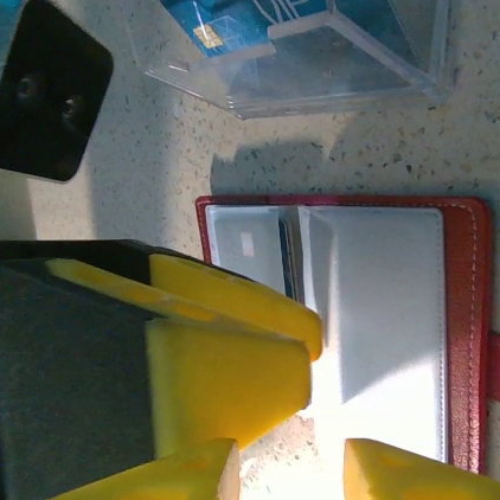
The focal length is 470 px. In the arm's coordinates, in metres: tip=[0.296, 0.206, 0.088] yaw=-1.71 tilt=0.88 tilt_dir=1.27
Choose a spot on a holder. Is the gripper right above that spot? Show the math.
Holder: pixel (475, 308)
Going straight down, the gripper lands at: (479, 351)
Offset right in the picture ≈ -0.003 m
Offset up in the picture ≈ 0.014 m
Picture right, in the arm's axes = (cos(yaw), sin(yaw)) = (cos(-1.71), sin(-1.71)) = (-0.139, -0.990)
Picture up, in the arm's axes = (-sin(yaw), cos(yaw)) = (0.990, -0.139)
Move = offset right × picture right + offset up × picture up = -0.003 × (-0.139, -0.990) + 0.014 × (0.990, -0.139) = (0.014, 0.001) m
Goal = tip + move = (0.296, 0.206) + (0.014, 0.001) = (0.310, 0.207) m
Distance to move = √(0.014² + 0.001²) = 0.014 m
Lined up (within 0.02 m)? 0.014 < 0.02, so yes
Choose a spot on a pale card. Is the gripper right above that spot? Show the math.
Pale card: pixel (247, 244)
Going straight down, the gripper lands at: (479, 351)
Offset right in the picture ≈ -0.110 m
Offset up in the picture ≈ 0.014 m
Picture right, in the arm's axes = (cos(yaw), sin(yaw)) = (cos(-1.71), sin(-1.71)) = (-0.139, -0.990)
Picture up, in the arm's axes = (-sin(yaw), cos(yaw)) = (0.990, -0.139)
Move = offset right × picture right + offset up × picture up = -0.110 × (-0.139, -0.990) + 0.014 × (0.990, -0.139) = (0.029, 0.107) m
Goal = tip + move = (0.296, 0.206) + (0.029, 0.107) = (0.325, 0.313) m
Distance to move = √(0.029² + 0.107²) = 0.111 m
Lined up (within 0.02 m)? 0.111 ≥ 0.02, so no
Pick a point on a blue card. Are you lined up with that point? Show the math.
Blue card: pixel (229, 27)
Going straight down, the gripper lands at: (479, 351)
Offset right in the picture ≈ -0.090 m
Offset up in the picture ≈ 0.096 m
Picture right, in the arm's axes = (cos(yaw), sin(yaw)) = (cos(-1.71), sin(-1.71)) = (-0.139, -0.990)
Picture up, in the arm's axes = (-sin(yaw), cos(yaw)) = (0.990, -0.139)
Move = offset right × picture right + offset up × picture up = -0.090 × (-0.139, -0.990) + 0.096 × (0.990, -0.139) = (0.108, 0.076) m
Goal = tip + move = (0.296, 0.206) + (0.108, 0.076) = (0.404, 0.282) m
Distance to move = √(0.108² + 0.076²) = 0.132 m
Lined up (within 0.02 m)? 0.132 ≥ 0.02, so no
